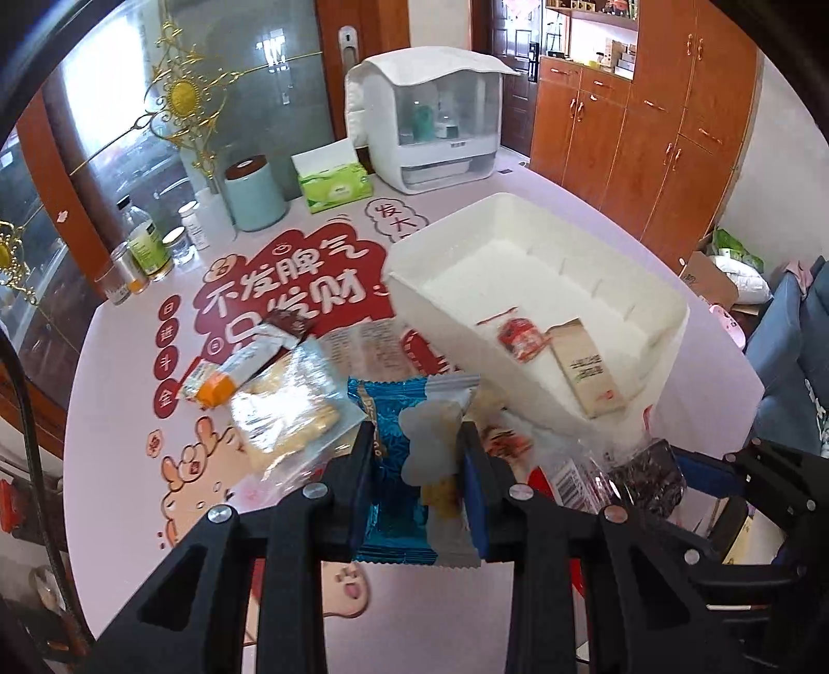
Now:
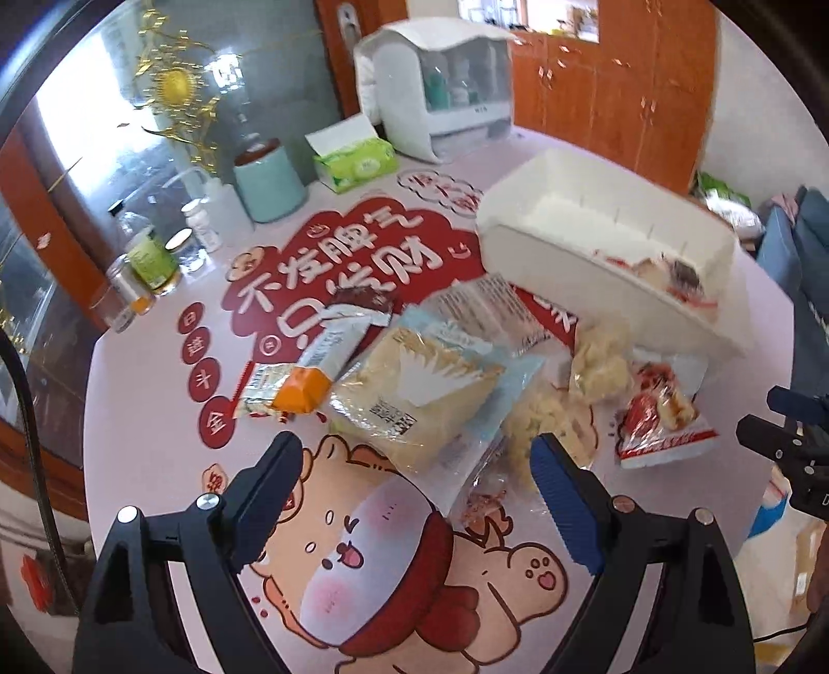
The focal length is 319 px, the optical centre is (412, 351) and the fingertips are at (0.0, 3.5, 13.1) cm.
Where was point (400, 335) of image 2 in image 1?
[289, 362]
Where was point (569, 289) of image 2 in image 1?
[450, 346]
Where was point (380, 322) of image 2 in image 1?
[289, 346]
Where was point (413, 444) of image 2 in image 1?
[262, 448]
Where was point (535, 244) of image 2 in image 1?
[417, 300]
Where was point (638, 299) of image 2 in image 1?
[507, 370]
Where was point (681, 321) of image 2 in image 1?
[548, 400]
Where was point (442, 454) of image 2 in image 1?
[284, 462]
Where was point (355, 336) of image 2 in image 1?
[267, 354]
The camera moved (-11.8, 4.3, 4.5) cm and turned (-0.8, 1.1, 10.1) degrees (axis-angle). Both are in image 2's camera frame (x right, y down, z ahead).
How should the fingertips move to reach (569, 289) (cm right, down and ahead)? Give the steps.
Same point in image 1: (450, 346)
Lens distortion: too large to triangulate
Estimated depth: about 27.3 cm
Right of the camera: about 14.9 cm
Down from the camera: about -5.9 cm
Offset = (right, down, depth) - fingertips = (14.9, -5.9, 27.3) - (0.0, 3.5, 13.1) = (14.9, -9.4, 14.2) cm
Between the fingers? no
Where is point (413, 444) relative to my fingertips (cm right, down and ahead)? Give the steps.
Same point in image 1: (262, 448)
Lens distortion: too large to triangulate
Estimated depth: about 19.5 cm
Right of the camera = (x - centre x) * depth / focal length = (413 - 412) * 19.5 / 319 = 0.1 cm
Down from the camera = (y - centre y) * depth / focal length = (444 - 351) * 19.5 / 319 = 5.7 cm
Offset = (right, down, depth) - fingertips = (0.1, 5.7, 19.5) - (0.0, 3.5, 13.1) = (0.1, 2.2, 6.4) cm
Between the fingers? no
